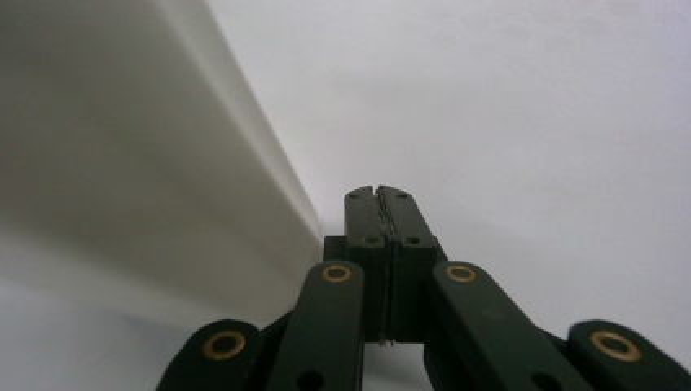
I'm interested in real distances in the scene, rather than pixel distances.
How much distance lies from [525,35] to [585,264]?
0.335 feet

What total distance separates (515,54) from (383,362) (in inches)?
5.28

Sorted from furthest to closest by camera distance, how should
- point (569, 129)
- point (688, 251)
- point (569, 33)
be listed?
1. point (569, 33)
2. point (569, 129)
3. point (688, 251)

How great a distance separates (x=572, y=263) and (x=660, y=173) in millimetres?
47

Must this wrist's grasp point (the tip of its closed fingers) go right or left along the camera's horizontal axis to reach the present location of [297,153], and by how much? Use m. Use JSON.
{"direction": "left", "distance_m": 0.026}

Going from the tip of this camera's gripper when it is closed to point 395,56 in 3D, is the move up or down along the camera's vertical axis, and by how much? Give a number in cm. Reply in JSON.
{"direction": "up", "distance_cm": 6.8}

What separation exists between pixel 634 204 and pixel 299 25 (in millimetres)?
158

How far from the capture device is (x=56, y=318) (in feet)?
0.40

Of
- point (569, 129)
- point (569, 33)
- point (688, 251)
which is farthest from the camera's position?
point (569, 33)

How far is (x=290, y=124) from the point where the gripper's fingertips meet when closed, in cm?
5.8

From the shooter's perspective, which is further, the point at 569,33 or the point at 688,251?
the point at 569,33

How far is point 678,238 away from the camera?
0.359ft

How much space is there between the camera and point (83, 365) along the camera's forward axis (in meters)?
0.11

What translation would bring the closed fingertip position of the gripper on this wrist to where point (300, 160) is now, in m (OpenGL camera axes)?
(-0.025, 0.019, -0.014)

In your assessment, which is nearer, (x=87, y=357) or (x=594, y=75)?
(x=87, y=357)

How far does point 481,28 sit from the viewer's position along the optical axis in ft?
0.52

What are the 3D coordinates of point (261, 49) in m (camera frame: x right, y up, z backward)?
(-0.040, 0.070, -0.170)

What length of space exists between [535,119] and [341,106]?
76mm

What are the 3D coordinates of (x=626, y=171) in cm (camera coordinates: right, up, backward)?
(9.7, 0.8, -12.1)

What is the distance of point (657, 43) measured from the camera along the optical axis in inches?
5.63

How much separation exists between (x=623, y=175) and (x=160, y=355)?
6.27 inches

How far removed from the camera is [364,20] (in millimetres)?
170

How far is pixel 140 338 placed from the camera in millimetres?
113

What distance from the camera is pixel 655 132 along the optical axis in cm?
12.6

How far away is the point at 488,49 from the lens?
0.15 m

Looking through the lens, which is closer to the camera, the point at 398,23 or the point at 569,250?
the point at 569,250

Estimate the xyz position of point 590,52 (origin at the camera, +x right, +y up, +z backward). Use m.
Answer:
(0.102, 0.059, -0.145)
